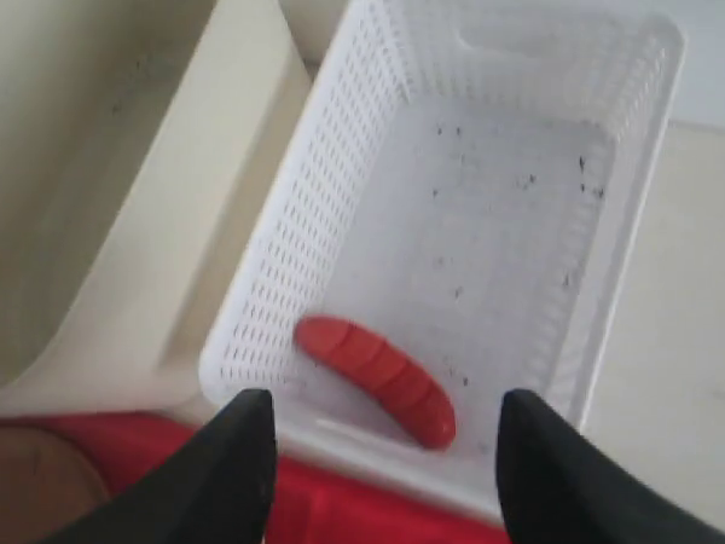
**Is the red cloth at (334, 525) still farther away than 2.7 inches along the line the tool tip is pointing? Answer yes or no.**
yes

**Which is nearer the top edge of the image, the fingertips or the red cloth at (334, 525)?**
the fingertips

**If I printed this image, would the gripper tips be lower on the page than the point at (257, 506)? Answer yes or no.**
no

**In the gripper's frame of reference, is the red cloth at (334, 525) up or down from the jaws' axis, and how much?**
141 millimeters down

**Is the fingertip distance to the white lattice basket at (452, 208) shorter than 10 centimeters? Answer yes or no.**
no

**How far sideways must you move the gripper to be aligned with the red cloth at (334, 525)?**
24 millimeters to the left

